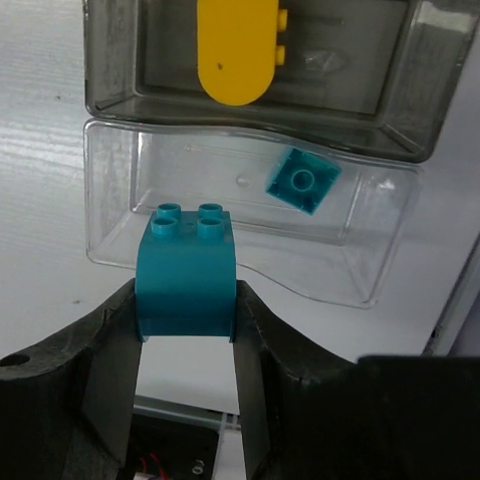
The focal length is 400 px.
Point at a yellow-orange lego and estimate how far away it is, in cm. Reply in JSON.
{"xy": [234, 55], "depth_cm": 19.4}
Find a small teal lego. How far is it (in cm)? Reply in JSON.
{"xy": [302, 182], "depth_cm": 22.9}
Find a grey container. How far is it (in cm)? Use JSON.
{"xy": [113, 100], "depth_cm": 20.7}
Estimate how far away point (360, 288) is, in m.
0.222
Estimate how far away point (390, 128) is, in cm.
22.1
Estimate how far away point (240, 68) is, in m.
0.197
